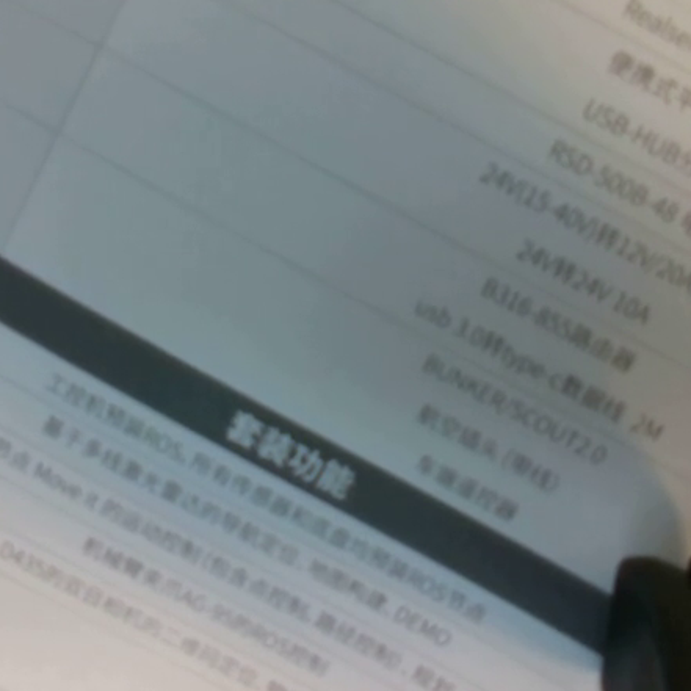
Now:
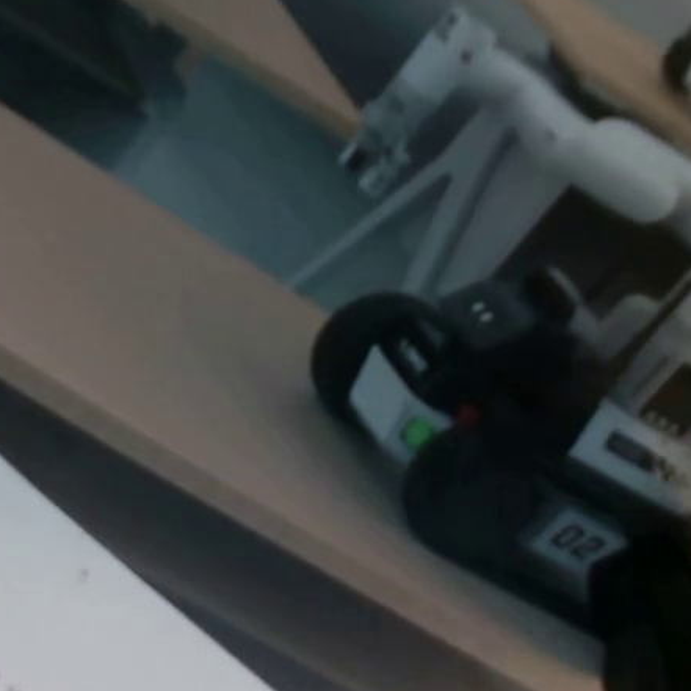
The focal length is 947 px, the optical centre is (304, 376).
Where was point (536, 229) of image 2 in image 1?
out of view
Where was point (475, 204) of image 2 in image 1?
out of view
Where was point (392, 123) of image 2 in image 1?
out of view
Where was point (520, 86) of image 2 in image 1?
out of view
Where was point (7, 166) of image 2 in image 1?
out of view
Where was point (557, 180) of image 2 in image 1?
out of view
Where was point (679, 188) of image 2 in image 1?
out of view
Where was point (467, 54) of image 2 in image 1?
out of view
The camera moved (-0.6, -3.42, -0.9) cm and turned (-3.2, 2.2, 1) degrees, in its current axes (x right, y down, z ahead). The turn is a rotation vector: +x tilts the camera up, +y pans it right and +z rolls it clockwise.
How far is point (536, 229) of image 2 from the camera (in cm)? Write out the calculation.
Match in image 1: out of view, so can't triangulate
Depth by eye ~ 11.7 cm
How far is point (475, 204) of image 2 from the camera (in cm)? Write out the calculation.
Match in image 1: out of view, so can't triangulate
Depth by eye ~ 11.8 cm
